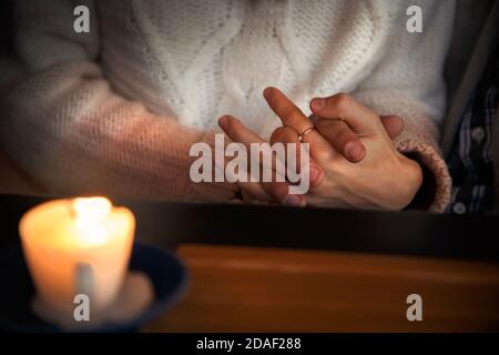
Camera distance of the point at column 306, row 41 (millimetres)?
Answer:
~760mm
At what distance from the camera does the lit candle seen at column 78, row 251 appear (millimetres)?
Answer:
~515mm
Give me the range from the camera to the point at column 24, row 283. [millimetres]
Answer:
~541mm
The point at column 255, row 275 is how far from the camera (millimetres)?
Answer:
~560mm
